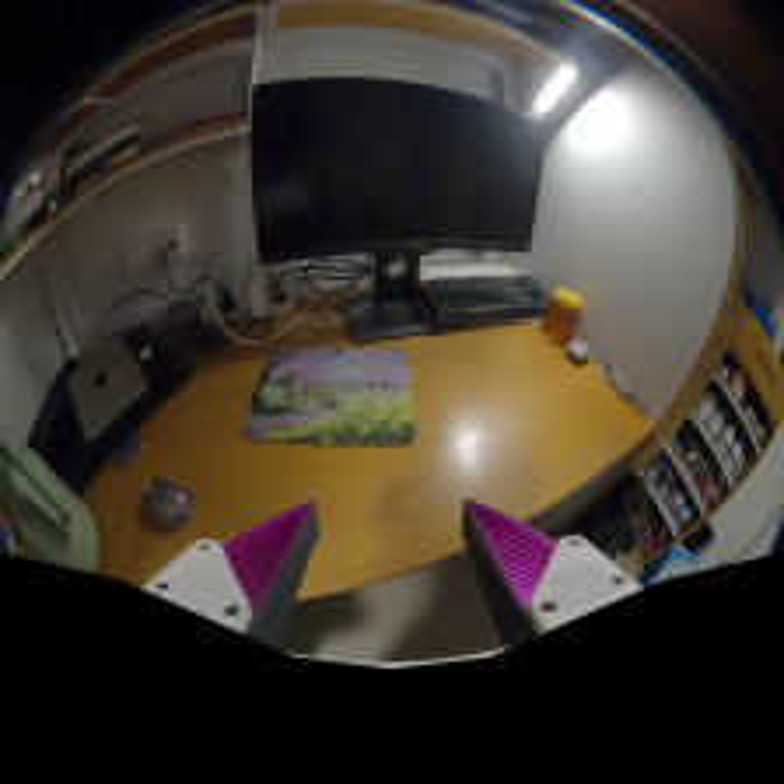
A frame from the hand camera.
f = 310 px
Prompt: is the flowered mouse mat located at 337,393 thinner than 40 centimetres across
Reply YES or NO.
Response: YES

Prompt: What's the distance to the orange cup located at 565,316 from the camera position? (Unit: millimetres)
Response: Close to 607 millimetres.

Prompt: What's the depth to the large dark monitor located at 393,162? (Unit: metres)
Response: Looks like 0.385 metres.

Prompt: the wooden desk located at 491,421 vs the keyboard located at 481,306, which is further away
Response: The keyboard is further.

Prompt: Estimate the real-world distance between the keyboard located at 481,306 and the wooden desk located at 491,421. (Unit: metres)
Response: Around 0.288 metres.

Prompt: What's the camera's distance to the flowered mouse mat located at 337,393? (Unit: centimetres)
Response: It's about 49.4 centimetres away.

